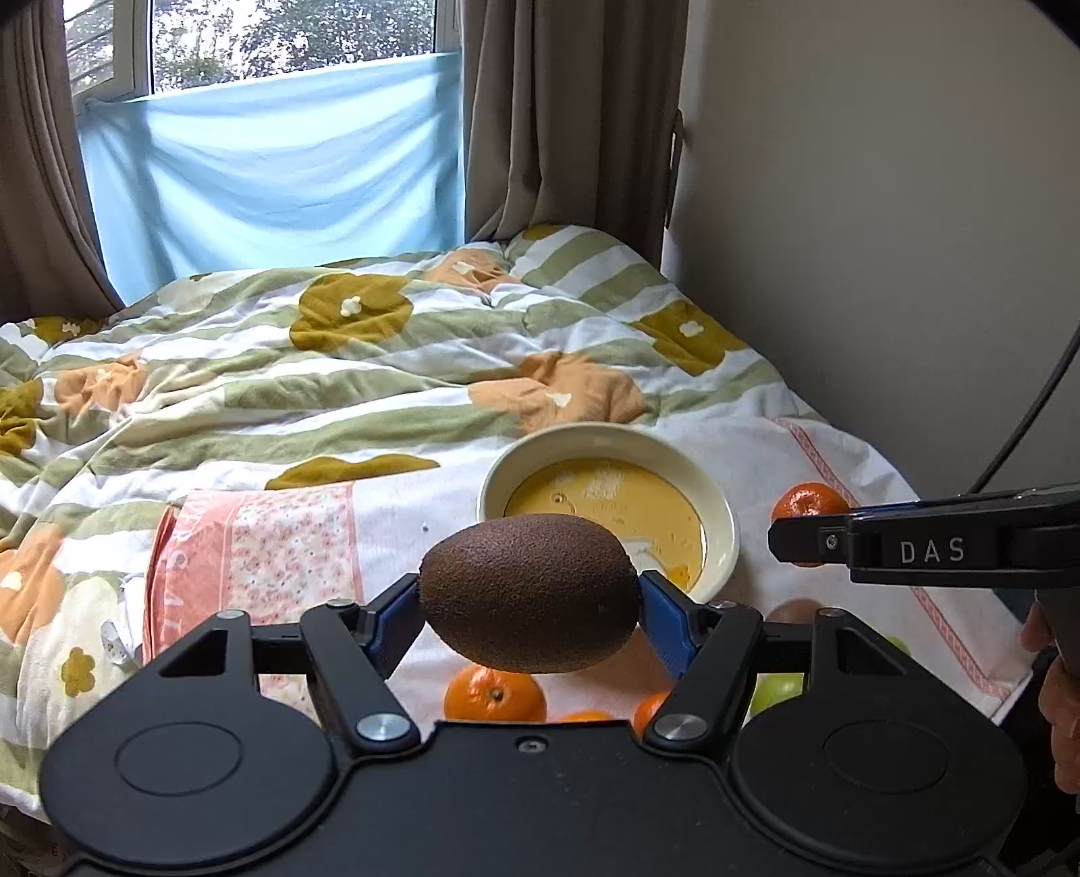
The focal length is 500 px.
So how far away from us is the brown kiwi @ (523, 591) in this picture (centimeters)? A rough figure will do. 12 cm
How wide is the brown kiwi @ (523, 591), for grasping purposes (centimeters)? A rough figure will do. 6 cm
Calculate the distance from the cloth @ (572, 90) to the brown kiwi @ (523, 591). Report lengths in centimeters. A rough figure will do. 131 cm
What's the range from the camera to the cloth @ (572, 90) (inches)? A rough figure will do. 39 in
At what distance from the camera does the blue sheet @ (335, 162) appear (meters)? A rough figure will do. 1.17 m
